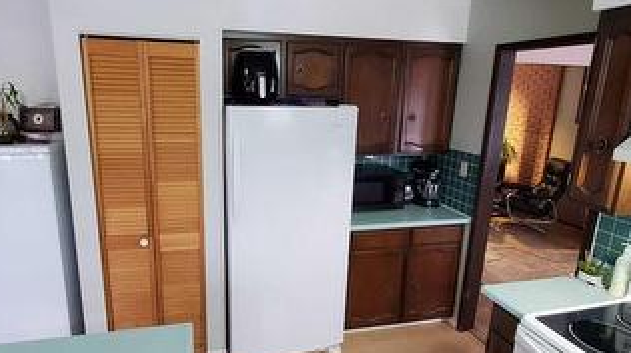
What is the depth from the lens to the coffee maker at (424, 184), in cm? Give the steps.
Edges: (429, 155), (429, 207)
Physical size parallel to the image plane ≈ 38.0 cm
Size in the image = 207 − 155 = 52 px
Focal length ≈ 370 px
Distance from the camera = focal length × physical size ÷ size in the image = 370 × 38.0 ÷ 52 = 270.4 cm
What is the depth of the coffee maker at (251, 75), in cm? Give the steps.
Edges: (254, 47), (254, 102)
Physical size parallel to the image plane ≈ 29.8 cm
Size in the image = 102 − 47 = 55 px
Distance from the camera = focal length × physical size ÷ size in the image = 370 × 29.8 ÷ 55 = 200.5 cm
